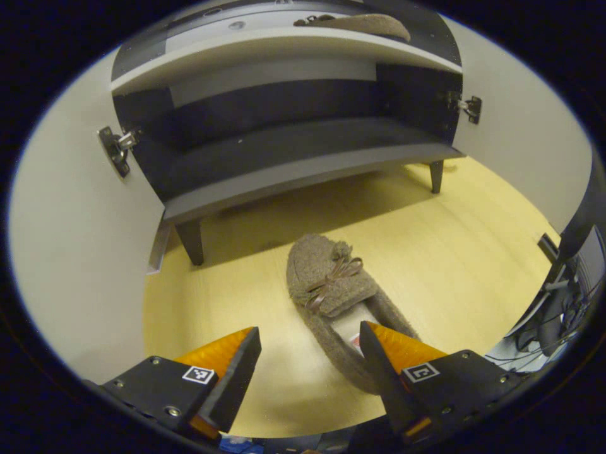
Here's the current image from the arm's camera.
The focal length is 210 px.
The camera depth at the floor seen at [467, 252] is 24.4 cm.
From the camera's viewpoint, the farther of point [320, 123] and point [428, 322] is point [320, 123].
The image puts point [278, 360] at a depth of 17.9 cm.
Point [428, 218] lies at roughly 30.5 cm from the camera.
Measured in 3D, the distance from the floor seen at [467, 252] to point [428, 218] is 10.0 cm.
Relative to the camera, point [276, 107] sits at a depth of 33.8 cm.
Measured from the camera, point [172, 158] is 28.5 cm away.
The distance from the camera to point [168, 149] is 27.1 cm.
